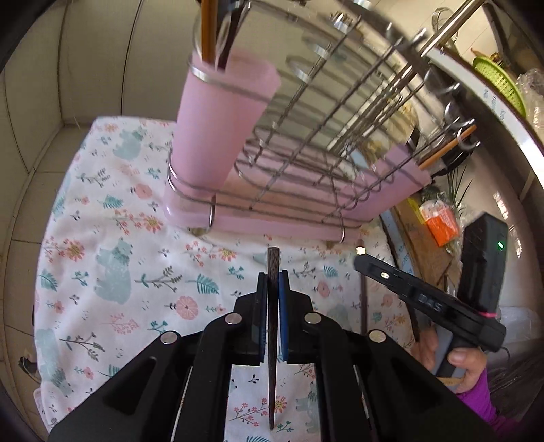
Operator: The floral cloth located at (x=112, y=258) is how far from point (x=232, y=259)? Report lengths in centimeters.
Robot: 12.4 centimetres.
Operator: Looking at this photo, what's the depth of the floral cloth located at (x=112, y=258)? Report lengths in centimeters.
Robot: 15.4 centimetres.
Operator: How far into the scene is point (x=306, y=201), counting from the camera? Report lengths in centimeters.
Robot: 25.8 centimetres.
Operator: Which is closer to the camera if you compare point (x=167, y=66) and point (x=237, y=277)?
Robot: Point (x=237, y=277).
